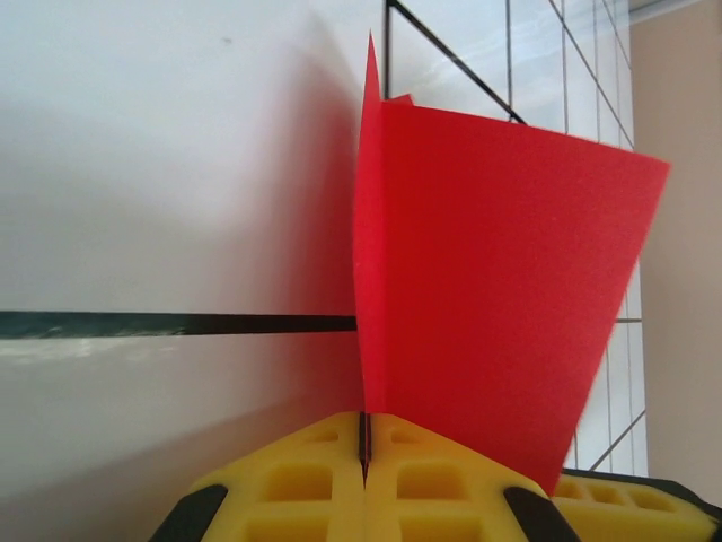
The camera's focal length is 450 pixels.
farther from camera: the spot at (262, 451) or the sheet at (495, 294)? the sheet at (495, 294)
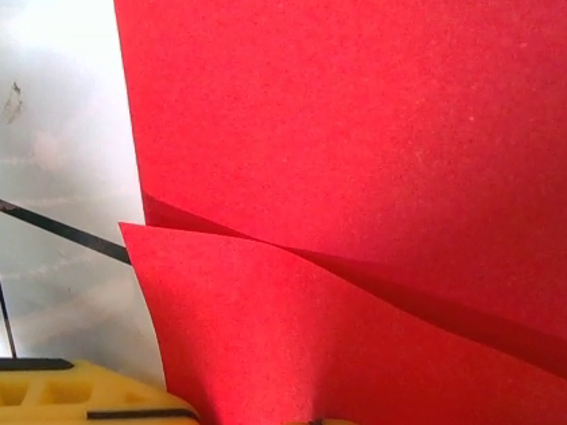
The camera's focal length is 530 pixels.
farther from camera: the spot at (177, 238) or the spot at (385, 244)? the spot at (177, 238)
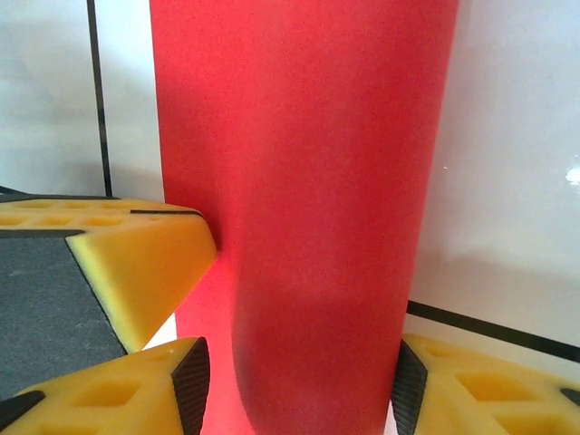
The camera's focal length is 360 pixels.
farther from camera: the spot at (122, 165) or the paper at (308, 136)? the spot at (122, 165)
